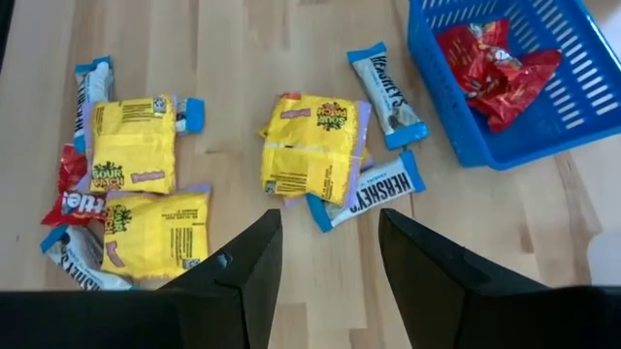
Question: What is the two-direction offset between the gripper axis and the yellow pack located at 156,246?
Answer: Left 12.1 cm, down 7.5 cm.

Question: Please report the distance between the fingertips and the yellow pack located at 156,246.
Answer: Approximately 17.3 cm.

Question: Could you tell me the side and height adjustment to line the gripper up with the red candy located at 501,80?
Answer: Right 13.9 cm, up 3.6 cm.

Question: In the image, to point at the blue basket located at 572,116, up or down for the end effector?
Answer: Up.

